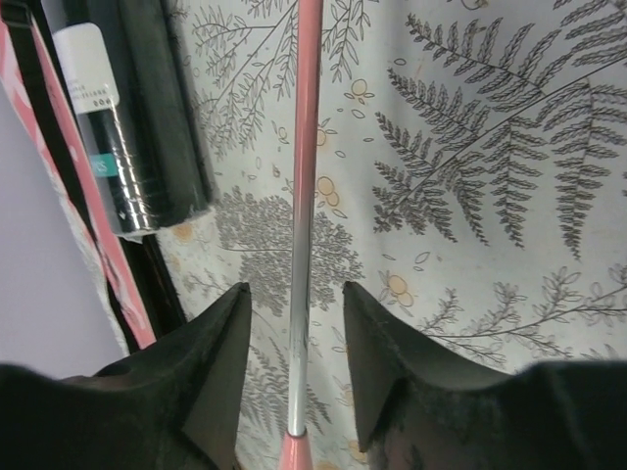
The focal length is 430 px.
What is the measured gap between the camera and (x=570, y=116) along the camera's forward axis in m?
0.131

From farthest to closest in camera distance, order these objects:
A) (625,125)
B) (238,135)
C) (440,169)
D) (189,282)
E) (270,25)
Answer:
(189,282)
(238,135)
(270,25)
(440,169)
(625,125)

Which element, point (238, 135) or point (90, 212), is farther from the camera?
point (90, 212)

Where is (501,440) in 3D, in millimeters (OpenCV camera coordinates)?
(18, 19, 40)

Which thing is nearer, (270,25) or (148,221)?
(270,25)

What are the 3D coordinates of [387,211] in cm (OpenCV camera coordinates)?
(3.3, -1.0, 19.2)

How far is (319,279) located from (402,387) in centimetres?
17.7

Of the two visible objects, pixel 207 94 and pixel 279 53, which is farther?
pixel 207 94

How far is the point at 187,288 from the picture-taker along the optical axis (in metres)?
0.381

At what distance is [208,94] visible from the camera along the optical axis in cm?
26.0

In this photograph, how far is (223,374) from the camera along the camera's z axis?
0.095 metres

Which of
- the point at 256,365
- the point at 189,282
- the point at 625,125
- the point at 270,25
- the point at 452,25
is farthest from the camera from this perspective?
the point at 189,282

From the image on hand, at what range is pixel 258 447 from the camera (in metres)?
0.389

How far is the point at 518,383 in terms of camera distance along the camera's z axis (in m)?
0.037

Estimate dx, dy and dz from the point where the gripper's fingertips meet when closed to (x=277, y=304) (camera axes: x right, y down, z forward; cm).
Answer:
(-1.8, 2.6, 13.4)

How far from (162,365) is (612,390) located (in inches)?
2.66

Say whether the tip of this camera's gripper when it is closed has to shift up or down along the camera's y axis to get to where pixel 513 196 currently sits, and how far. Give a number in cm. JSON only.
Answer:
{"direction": "up", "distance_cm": 3.4}

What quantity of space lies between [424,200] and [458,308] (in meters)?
0.049

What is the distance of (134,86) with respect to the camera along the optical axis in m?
0.238

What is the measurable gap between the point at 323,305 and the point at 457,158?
0.397 feet

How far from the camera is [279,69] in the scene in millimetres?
209

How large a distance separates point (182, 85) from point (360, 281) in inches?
6.85

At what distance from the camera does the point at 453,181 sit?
16.4 cm

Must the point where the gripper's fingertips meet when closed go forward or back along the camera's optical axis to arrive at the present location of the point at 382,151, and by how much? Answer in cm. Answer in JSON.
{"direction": "forward", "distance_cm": 3.4}

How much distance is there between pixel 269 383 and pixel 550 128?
268mm

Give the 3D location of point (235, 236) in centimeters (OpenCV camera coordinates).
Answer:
(-5.4, 0.1, 29.1)

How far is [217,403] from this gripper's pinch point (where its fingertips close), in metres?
0.065
